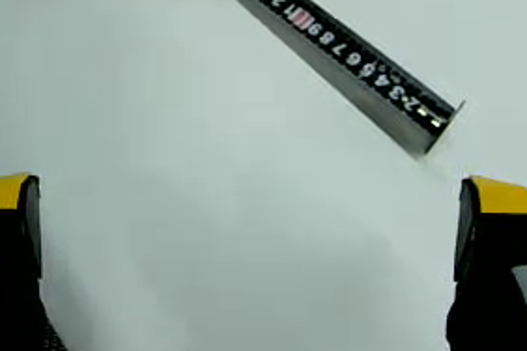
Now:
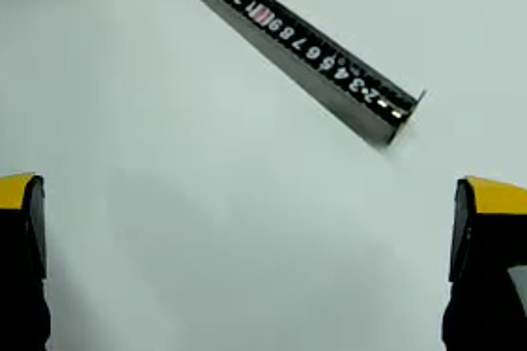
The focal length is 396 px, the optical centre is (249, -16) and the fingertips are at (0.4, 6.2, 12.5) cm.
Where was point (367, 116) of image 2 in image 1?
[406, 124]
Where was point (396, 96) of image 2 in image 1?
[436, 105]
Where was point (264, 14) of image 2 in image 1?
[303, 17]
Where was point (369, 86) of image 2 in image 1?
[409, 94]
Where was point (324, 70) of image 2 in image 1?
[364, 76]
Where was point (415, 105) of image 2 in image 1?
[454, 114]
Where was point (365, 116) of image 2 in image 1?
[404, 124]
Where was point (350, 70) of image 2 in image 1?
[390, 77]
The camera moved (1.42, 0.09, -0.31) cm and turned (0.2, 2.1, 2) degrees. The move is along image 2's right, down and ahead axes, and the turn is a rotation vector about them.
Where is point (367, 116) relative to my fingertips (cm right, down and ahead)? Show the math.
Same point in image 1: (406, 124)
Lens distortion: too large to triangulate
Estimated depth ≈ 17.8 cm
Right of the camera ≈ 5.7 cm
Down from the camera ≈ 6.4 cm
Offset = (right, down, depth) − fingertips = (5.7, 6.4, 17.8) − (0.4, 6.2, 12.5) = (5.3, 0.2, 5.3) cm
Between the fingers? no
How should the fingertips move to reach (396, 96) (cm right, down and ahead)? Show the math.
Same point in image 1: (436, 105)
Lens distortion: too large to triangulate
Estimated depth ≈ 18.0 cm
Right of the camera ≈ 7.2 cm
Down from the camera ≈ 5.5 cm
Offset = (right, down, depth) − fingertips = (7.2, 5.5, 18.0) − (0.4, 6.2, 12.5) = (6.8, -0.7, 5.5) cm
Between the fingers? no
